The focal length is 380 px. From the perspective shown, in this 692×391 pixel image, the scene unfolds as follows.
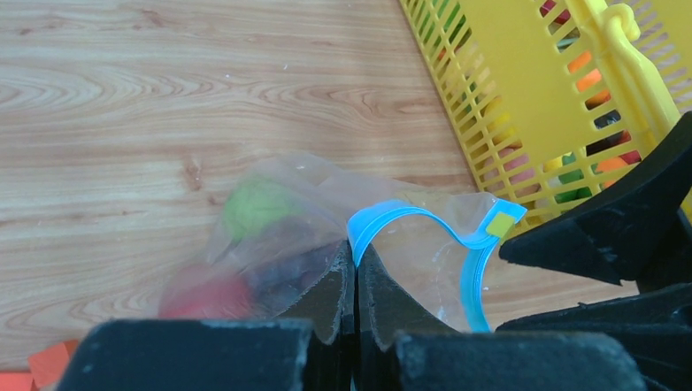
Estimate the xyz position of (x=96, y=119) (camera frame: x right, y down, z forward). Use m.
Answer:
(-0.237, -0.072, 0.373)

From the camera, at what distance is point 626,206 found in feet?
0.618

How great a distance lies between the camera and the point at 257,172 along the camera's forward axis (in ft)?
1.291

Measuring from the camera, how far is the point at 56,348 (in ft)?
0.973

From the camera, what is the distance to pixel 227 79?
16.38 inches

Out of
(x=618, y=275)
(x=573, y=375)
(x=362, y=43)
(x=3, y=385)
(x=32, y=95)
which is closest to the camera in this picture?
(x=573, y=375)

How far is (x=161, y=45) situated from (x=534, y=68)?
36.5 cm

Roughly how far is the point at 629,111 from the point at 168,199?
376 mm

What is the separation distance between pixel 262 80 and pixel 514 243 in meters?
0.317

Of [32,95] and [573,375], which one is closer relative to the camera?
[573,375]

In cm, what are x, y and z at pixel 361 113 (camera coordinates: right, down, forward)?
(1.8, -9.4, 44.2)

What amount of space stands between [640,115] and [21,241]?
0.477 metres

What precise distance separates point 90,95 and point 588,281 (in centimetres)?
58.7

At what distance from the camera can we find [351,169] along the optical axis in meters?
0.420

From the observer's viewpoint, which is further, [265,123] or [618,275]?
[265,123]

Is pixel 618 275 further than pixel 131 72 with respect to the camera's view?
No

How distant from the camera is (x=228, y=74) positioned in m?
0.417

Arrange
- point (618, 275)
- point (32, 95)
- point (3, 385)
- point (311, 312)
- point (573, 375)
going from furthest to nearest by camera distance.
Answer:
point (32, 95) → point (3, 385) → point (618, 275) → point (311, 312) → point (573, 375)

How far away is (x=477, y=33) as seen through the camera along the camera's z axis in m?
0.362

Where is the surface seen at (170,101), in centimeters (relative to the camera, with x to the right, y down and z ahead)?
(-17.7, -9.5, 39.4)

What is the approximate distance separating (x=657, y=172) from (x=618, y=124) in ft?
0.278

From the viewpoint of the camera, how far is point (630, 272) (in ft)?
0.687

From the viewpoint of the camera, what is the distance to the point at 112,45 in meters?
0.396
